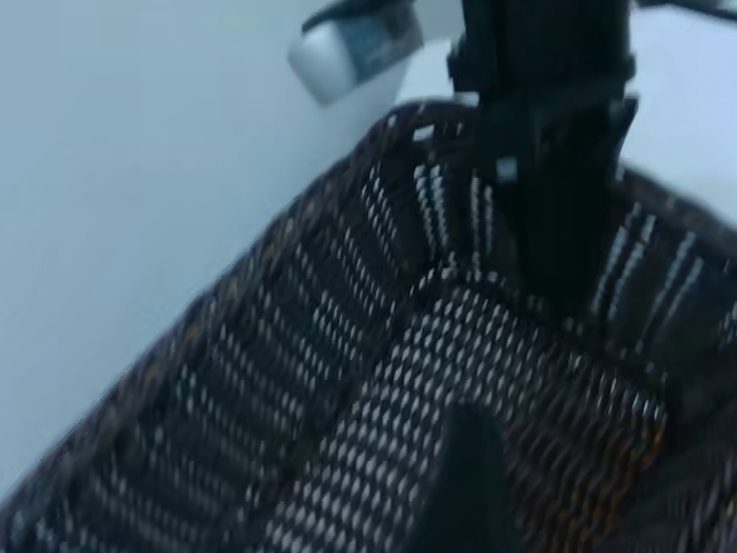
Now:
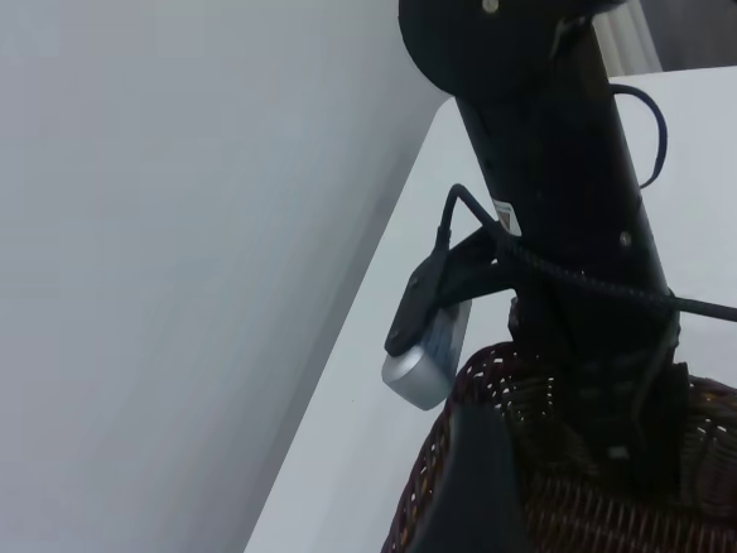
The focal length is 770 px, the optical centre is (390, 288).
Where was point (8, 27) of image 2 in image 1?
out of view
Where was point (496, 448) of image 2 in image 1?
on the gripper
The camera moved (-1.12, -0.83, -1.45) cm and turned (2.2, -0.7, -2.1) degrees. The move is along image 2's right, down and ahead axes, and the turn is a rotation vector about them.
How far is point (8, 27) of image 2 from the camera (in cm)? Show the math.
In image 1: out of view, so can't triangulate
Estimated depth ≈ 49.6 cm
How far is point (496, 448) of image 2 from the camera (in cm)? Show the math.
In image 1: it moves with the camera, so can't triangulate
Estimated depth ≈ 10.8 cm
